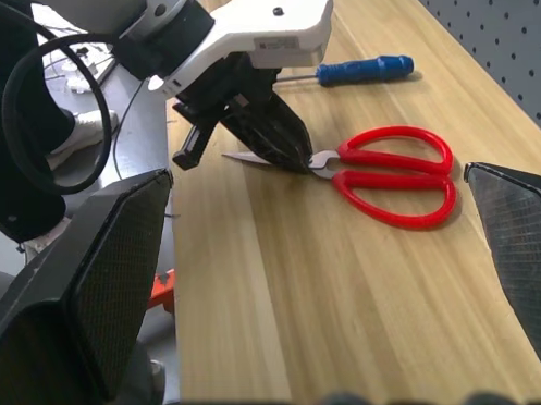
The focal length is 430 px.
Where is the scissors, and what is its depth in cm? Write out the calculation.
Position in the image: (432, 178)
Opposite edges: (321, 178), (450, 178)
Span in pixels = 450 − 321 = 129 px
Real span ≈ 8.8 cm
Depth = focal length × real span ÷ span in pixels = 430 × 8.8 ÷ 129 = 29.3 cm
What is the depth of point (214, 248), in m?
0.27
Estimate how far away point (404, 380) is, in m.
0.21
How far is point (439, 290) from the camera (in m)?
0.25
